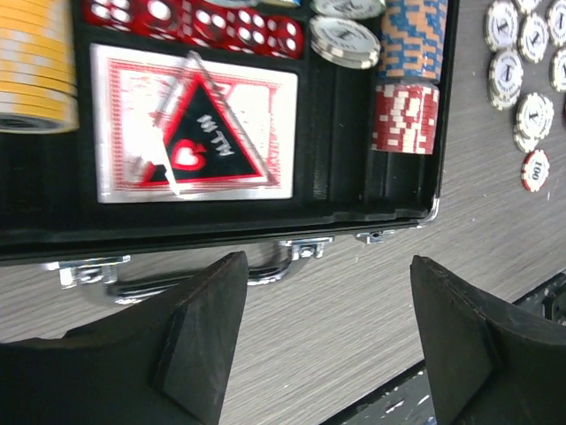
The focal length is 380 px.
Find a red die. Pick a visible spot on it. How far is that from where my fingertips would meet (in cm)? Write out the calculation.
Where the fingertips would meet: at (325, 260), depth ≈ 14.9 cm
Red die: at (288, 48), depth ≈ 19.1 cm
Ahead = object depth - fingertip depth = 19.1 - 14.9 = 4.2 cm
Right of the fingertips ≈ -2.0 cm
Down from the fingertips ≈ -10.1 cm
Total distance = √(ahead² + right² + down²) = √(4.2² + (-2.0)² + (-10.1)²) = 11.1 cm
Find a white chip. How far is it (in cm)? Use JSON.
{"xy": [501, 21], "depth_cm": 29.9}
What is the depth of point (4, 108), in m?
0.125
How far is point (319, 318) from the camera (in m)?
0.267
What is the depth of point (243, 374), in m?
0.245
